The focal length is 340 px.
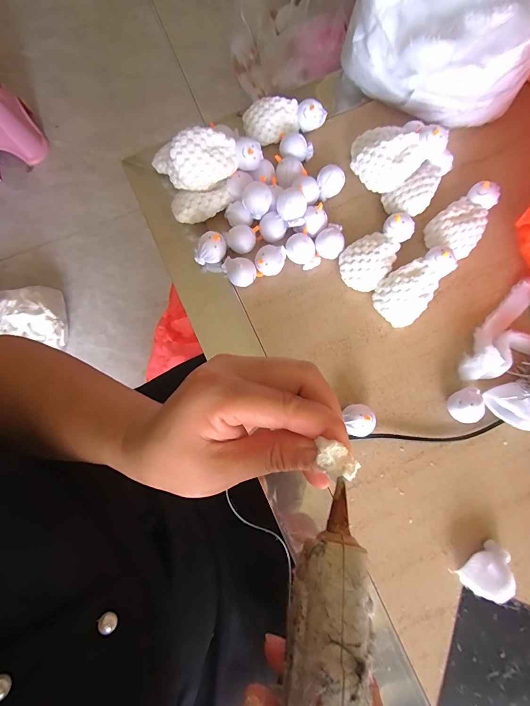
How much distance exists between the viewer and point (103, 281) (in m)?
1.058

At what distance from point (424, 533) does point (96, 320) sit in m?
1.026

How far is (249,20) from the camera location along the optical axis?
1.014 m

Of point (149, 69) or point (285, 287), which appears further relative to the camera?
point (149, 69)

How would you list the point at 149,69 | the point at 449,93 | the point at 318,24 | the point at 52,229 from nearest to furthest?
1. the point at 449,93
2. the point at 318,24
3. the point at 52,229
4. the point at 149,69

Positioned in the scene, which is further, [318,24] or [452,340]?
[318,24]

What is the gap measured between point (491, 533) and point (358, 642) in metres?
0.217

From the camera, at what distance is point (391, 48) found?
0.285 m

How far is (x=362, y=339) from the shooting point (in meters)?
0.301

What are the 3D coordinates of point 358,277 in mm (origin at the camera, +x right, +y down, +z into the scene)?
(80, -65, 292)

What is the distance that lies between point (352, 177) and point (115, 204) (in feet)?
3.370

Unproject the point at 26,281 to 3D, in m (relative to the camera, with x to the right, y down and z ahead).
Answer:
(-0.768, -0.230, 1.094)

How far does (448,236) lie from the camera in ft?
0.972

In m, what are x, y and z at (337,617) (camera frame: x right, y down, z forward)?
(0.025, 0.090, 0.116)

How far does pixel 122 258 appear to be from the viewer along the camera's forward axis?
3.557 ft

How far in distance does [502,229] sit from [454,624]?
336 millimetres

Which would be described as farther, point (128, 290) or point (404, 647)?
point (128, 290)

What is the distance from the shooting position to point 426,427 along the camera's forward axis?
28.4cm

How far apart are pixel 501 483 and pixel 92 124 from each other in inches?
60.17

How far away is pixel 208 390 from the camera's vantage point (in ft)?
0.513

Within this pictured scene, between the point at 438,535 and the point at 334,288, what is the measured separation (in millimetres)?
221

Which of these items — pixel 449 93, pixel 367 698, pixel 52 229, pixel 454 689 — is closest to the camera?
pixel 367 698

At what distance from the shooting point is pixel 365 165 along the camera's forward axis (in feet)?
0.961
